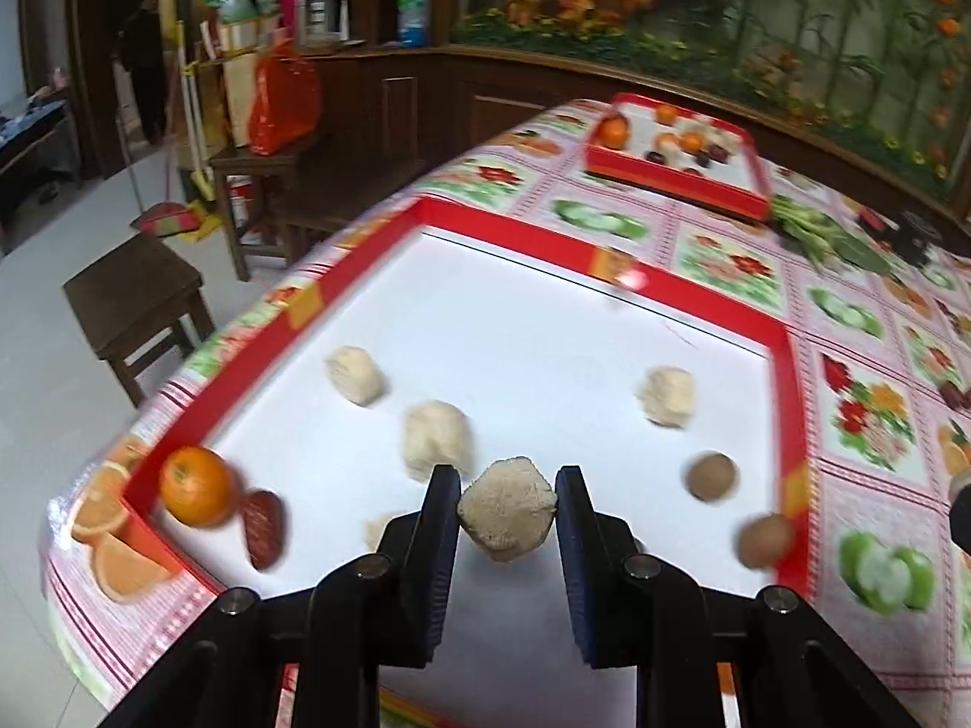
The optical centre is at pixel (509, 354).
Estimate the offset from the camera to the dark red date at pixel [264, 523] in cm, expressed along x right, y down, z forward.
(-7.8, 5.3, 12.8)
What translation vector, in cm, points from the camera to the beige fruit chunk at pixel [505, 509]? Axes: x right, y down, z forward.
(0.0, 3.7, 10.9)
